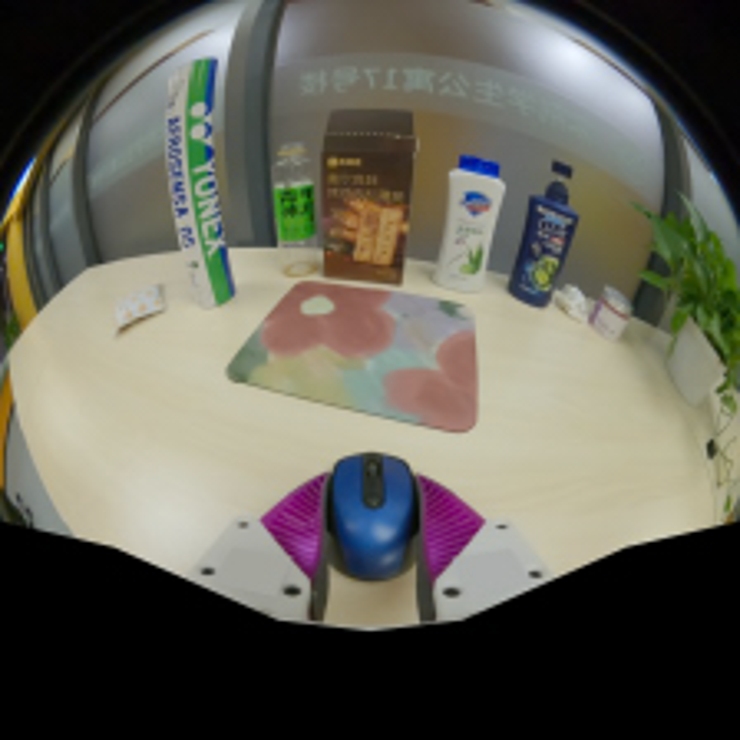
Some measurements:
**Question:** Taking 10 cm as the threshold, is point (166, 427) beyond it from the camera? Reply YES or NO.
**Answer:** YES

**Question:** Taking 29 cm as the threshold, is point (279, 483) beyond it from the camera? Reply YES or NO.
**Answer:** NO

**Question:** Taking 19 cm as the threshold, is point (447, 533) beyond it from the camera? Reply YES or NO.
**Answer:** NO

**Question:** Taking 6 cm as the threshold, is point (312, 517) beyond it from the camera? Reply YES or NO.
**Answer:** YES

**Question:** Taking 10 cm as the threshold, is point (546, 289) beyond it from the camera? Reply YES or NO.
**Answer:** YES

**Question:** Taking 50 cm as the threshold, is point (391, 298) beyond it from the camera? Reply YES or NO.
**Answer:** NO

